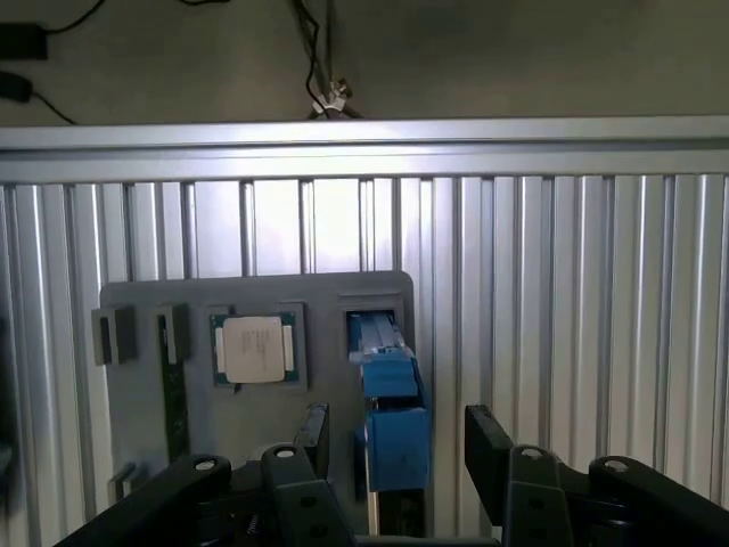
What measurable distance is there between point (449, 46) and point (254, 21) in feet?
1.578

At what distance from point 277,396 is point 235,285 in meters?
0.078

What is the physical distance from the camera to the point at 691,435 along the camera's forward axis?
0.995ft

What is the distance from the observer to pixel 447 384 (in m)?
0.302

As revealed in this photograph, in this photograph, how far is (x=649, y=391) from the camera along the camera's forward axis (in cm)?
30.2

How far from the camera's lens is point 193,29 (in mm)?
1093

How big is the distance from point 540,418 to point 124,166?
1.069 ft

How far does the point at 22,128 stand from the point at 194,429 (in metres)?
0.229

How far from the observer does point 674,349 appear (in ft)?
0.984

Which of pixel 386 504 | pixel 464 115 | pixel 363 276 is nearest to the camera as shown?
pixel 386 504

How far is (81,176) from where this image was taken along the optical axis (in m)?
0.294

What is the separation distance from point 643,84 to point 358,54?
0.702 m

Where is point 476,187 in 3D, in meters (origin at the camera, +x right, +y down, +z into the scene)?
(0.074, -0.060, 0.295)

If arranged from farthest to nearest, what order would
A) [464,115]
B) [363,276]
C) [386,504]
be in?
[464,115]
[363,276]
[386,504]

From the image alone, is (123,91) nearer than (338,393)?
No

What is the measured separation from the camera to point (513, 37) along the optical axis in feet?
3.546

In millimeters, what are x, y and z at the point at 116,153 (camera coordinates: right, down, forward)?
(-163, -83, 294)

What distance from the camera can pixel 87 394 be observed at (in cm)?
30.4

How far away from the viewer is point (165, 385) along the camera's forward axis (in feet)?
0.900

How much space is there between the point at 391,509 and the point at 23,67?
1405 millimetres

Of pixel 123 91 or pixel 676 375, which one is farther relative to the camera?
pixel 123 91

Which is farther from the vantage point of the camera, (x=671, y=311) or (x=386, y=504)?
(x=671, y=311)

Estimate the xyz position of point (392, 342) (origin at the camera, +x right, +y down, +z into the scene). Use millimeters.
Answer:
(11, 26, 180)
